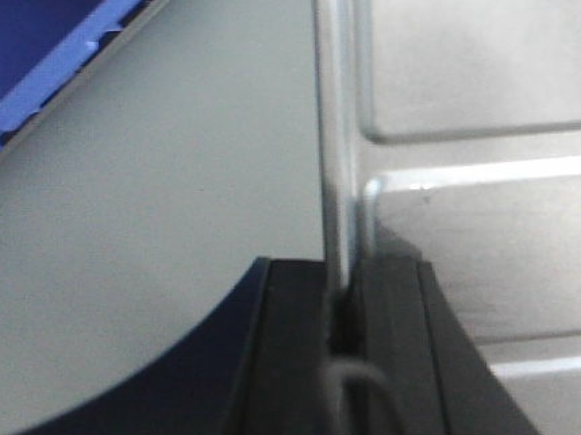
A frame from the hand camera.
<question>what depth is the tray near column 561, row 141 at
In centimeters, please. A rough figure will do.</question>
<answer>12 cm.</answer>
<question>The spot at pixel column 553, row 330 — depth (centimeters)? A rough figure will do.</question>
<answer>14 cm.</answer>
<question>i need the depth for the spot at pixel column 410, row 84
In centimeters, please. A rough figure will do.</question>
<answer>11 cm.</answer>
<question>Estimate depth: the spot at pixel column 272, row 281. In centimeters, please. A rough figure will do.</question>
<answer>10 cm.</answer>
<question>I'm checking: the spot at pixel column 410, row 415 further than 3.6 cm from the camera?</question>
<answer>Yes.</answer>
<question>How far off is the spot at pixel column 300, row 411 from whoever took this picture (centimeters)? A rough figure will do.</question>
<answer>8 cm.</answer>
